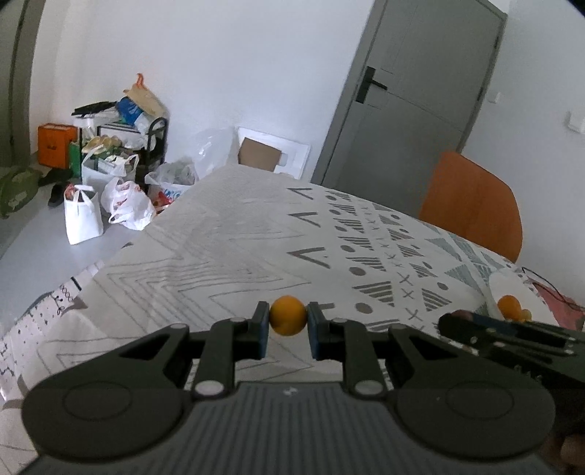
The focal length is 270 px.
**Is the spot at <513, 302> farther from the camera than the spot at <210, 465>?**
yes

**Distance of the spot at <438, 304> relative to the spot at <210, 465>?**
314 mm

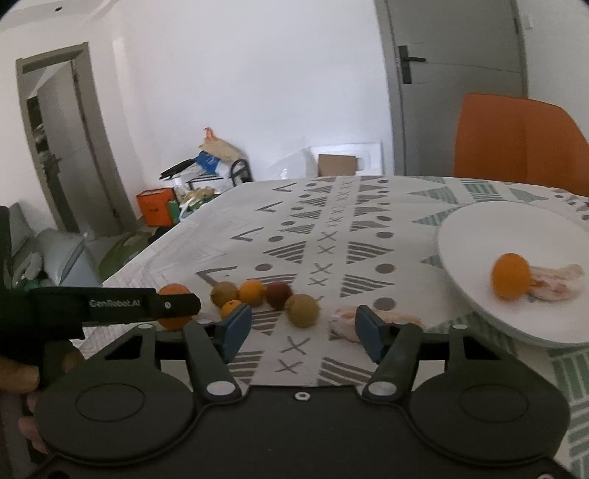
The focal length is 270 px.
**Is the spot at <344, 246> farther from the camera than the spot at <251, 172>?**
no

**Distance of the spot at <389, 95> relative to the spot at <112, 127>?**
2368 mm

